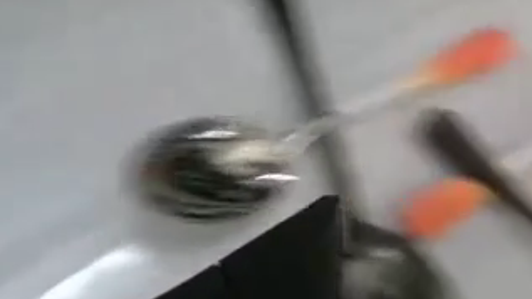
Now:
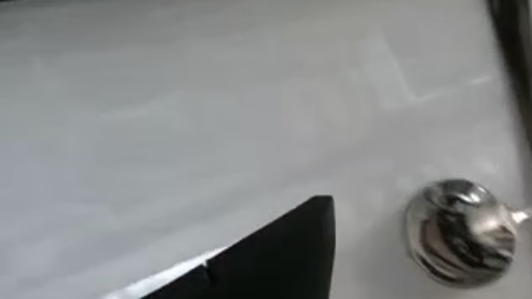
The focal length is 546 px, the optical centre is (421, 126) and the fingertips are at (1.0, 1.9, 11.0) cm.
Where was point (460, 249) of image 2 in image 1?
[205, 187]
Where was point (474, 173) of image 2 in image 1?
[232, 101]
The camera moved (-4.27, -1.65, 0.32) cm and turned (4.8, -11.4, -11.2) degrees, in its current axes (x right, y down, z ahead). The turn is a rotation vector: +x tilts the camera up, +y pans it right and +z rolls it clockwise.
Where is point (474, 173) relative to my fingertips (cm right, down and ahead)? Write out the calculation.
Match in image 1: (232, 101)
Lens distortion: small
Corrected for the turn = (232, 101) rotated by (-4.8, 11.4, 11.2) degrees = (351, 123)
Shift in x = 351 - 474 = -123 px
Pixels from centre = 351 - 421 = -70 px
Depth = (focal length × move right - pixels from centre × move ahead) / shift = (546 × (-4.27) - (-70) × 0.32) / (-123) = (-2331.42 - (-22.4)) / (-123) = -2309.02 / (-123) = 18.8 cm
Right of the camera = (x - centre x) × depth / focal length = (474 - 421) × 18.8 / 546 = 1.8 cm
Down from the camera = (y - centre y) × depth / focal length = (173 - 126) × 18.8 / 546 = 1.6 cm
From the fingertips = (right, down, depth) - fingertips = (1.8, 1.6, 18.8) - (1.0, 1.9, 11.0) = (0.8, -0.3, 7.8) cm
Between the fingers? no
